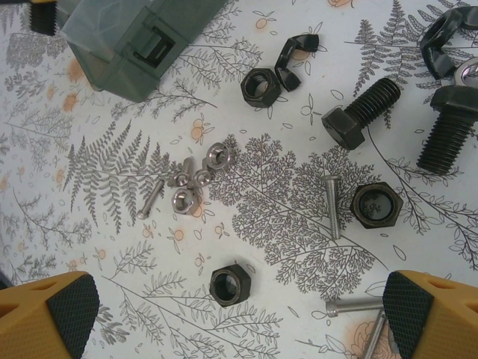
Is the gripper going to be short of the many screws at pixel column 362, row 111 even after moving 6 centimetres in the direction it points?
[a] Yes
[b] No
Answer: a
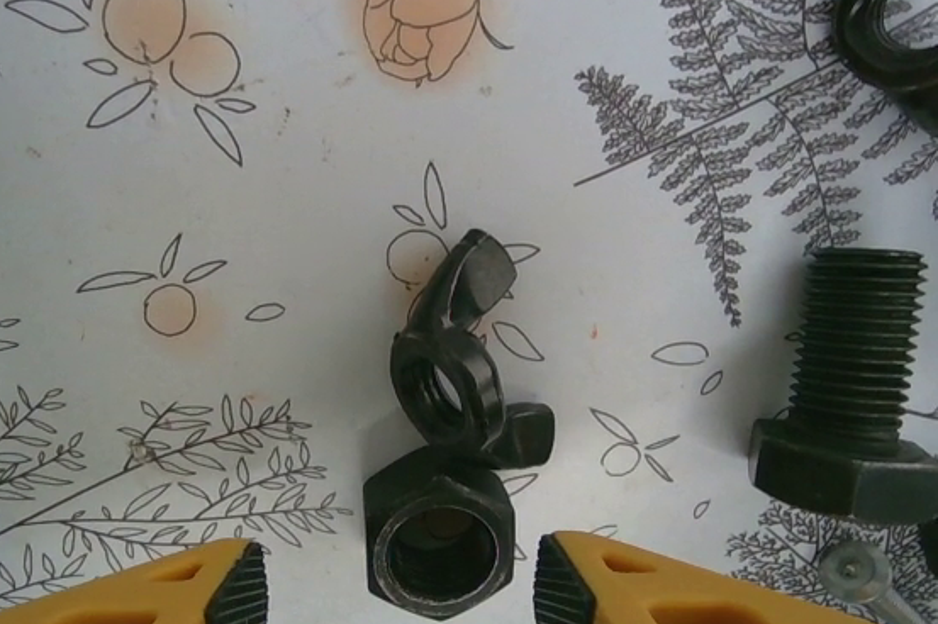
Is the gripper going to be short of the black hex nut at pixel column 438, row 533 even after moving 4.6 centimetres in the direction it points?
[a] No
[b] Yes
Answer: a
